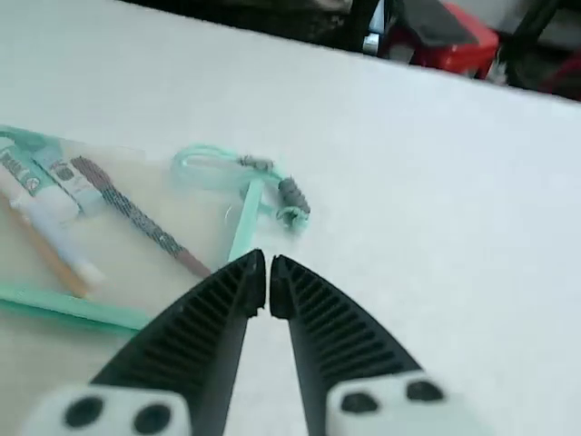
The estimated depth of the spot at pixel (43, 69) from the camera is 422 millimetres.
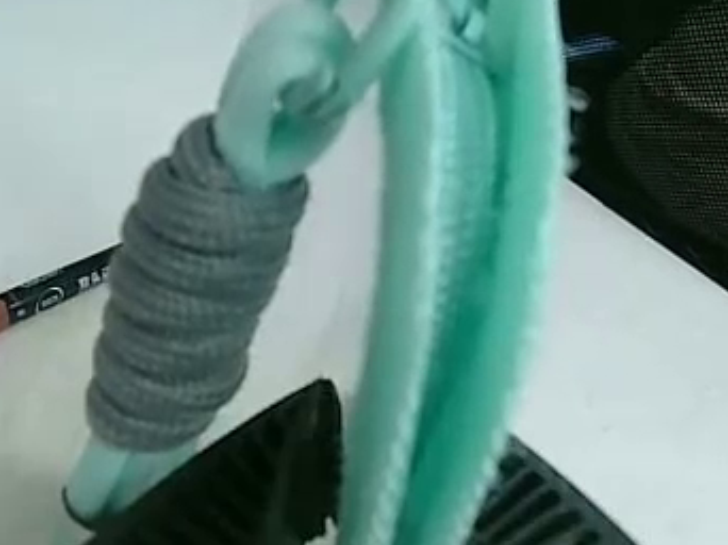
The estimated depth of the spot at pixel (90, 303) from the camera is 284 millimetres.
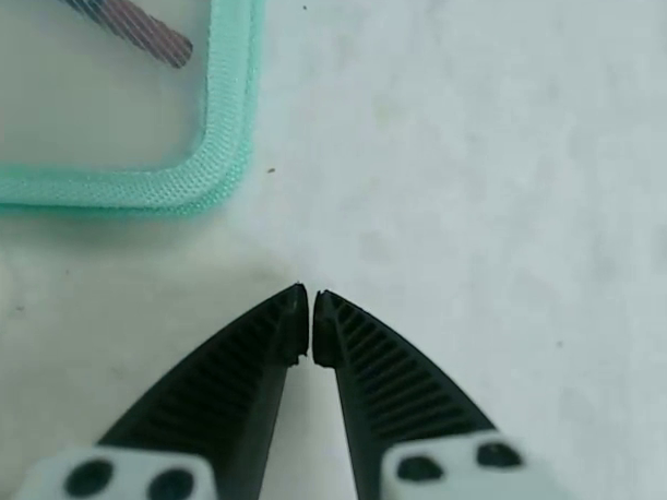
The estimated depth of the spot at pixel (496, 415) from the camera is 142 millimetres.
